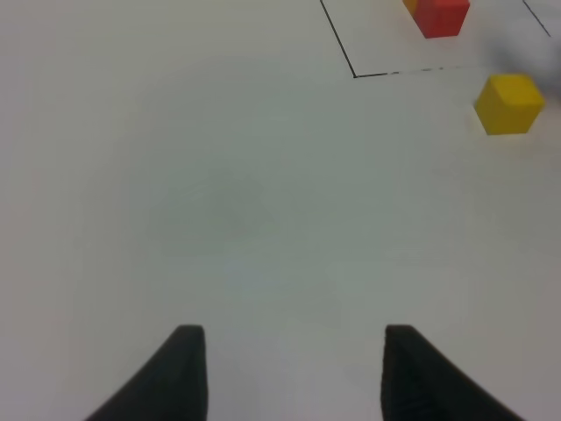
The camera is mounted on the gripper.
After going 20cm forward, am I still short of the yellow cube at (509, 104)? Yes
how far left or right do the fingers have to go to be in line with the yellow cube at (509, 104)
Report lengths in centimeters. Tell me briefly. 19.7cm to the right, roughly.
